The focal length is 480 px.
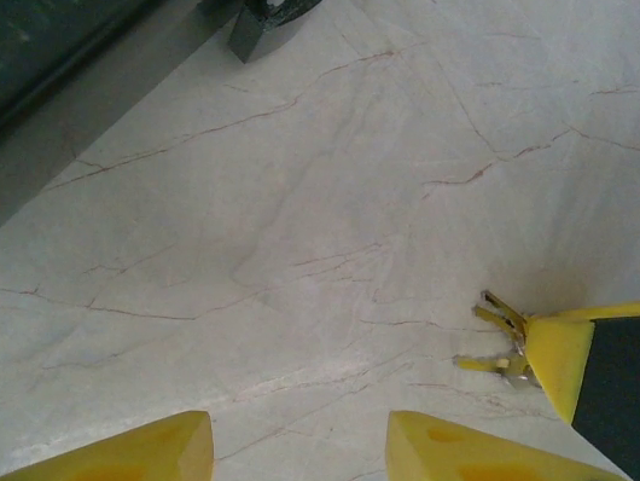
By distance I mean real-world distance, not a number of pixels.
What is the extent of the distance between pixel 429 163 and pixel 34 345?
0.450 feet

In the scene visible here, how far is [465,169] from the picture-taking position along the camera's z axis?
17.3 cm

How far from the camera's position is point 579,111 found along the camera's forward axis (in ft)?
0.620

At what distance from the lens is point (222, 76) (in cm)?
13.9

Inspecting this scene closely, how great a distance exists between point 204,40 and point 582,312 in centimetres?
16.3

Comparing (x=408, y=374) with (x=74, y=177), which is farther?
(x=408, y=374)

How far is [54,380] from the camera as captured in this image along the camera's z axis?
13.2cm

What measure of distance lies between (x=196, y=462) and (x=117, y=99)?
75 millimetres

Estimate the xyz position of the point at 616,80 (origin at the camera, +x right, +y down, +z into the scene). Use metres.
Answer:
(0.117, -0.063, 0.194)

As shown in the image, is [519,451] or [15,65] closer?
[15,65]

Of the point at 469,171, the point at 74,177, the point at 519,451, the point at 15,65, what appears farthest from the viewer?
the point at 469,171

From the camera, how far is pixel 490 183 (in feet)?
0.584

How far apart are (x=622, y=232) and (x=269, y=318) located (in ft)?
0.512

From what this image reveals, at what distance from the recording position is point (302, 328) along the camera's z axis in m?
0.158

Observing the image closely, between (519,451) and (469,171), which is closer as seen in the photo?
(519,451)

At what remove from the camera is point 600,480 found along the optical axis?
65 millimetres

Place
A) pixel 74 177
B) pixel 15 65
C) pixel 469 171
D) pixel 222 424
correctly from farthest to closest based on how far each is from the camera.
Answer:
1. pixel 469 171
2. pixel 222 424
3. pixel 74 177
4. pixel 15 65

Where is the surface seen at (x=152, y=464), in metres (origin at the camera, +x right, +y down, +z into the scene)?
(-0.024, 0.033, 0.067)

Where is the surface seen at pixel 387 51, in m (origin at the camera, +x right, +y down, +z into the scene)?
(0.022, -0.061, 0.157)

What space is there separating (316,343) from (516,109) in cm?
11.2

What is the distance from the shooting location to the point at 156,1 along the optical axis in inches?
2.19

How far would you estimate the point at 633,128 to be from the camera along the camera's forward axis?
0.200m

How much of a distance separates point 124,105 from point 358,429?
13.2cm
